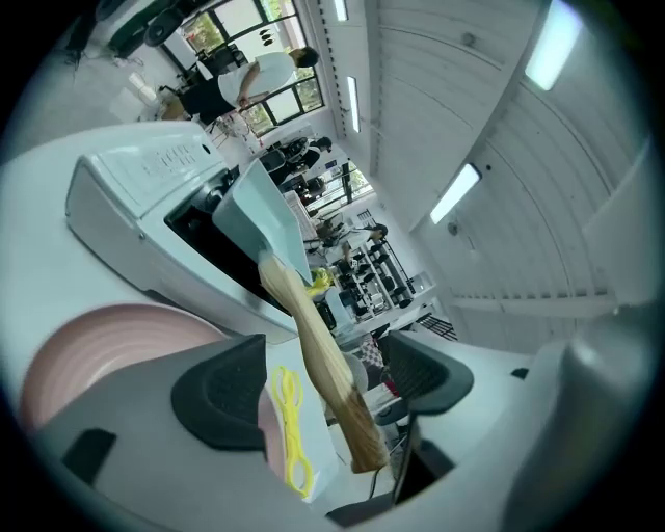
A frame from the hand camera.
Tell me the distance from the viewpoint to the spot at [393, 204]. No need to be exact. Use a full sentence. The depth of the spot at [393, 204] is 386 cm.
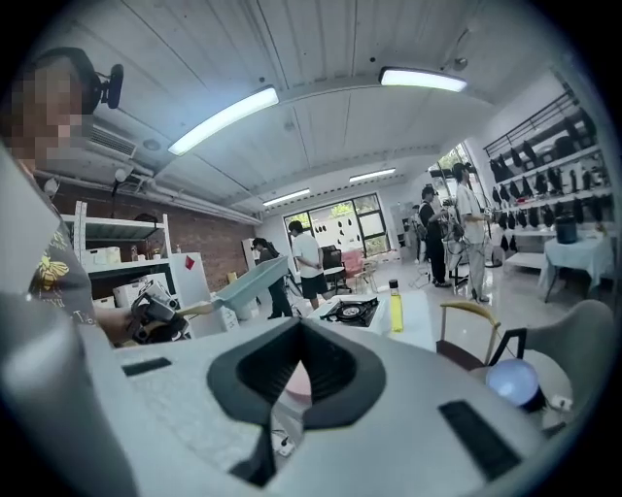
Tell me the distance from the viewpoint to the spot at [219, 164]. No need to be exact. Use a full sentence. The depth of the spot at [219, 164] is 212 cm.
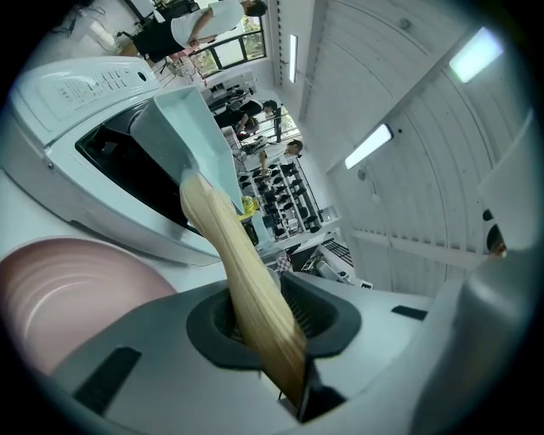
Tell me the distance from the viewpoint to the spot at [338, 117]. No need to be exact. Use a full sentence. The depth of the spot at [338, 117] is 215 cm.
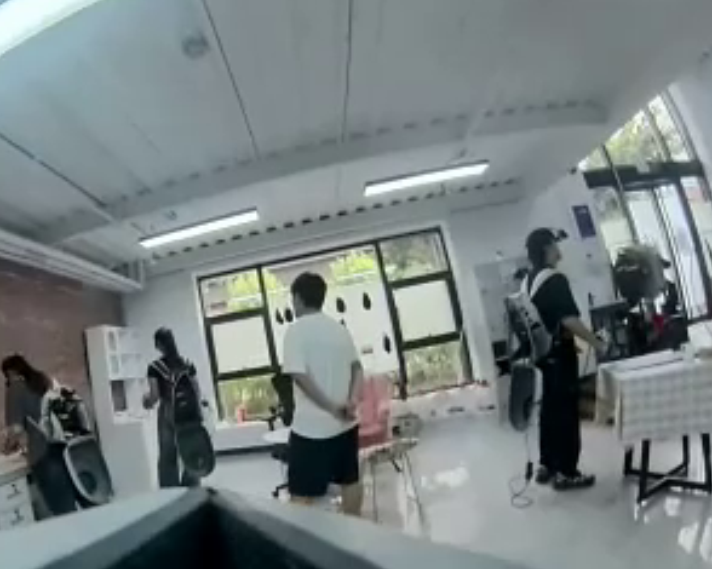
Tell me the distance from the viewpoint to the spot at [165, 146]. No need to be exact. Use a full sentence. The depth of the spot at [165, 146] is 249 cm.
